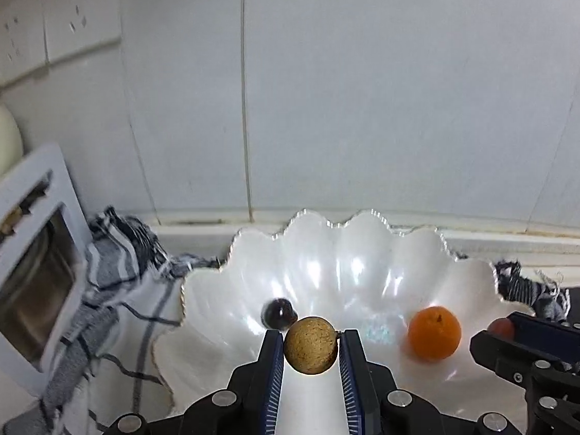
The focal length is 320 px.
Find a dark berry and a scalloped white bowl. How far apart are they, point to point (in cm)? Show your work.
Dark berry: pixel (279, 311), depth: about 25.6 cm
Scalloped white bowl: pixel (366, 259), depth: about 30.1 cm
Offset in the image plane: about 9.0 cm
Depth offset = 30.1 - 25.6 = 4.5 cm
Total distance = sqrt(offset in the image plane^2 + depth offset^2) = sqrt(9.0^2 + 4.5^2) = 10.1 cm
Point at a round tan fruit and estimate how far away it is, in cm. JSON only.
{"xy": [311, 345], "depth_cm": 11.2}
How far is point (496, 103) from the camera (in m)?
0.236
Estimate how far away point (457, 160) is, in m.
0.280
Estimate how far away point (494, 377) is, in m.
0.217
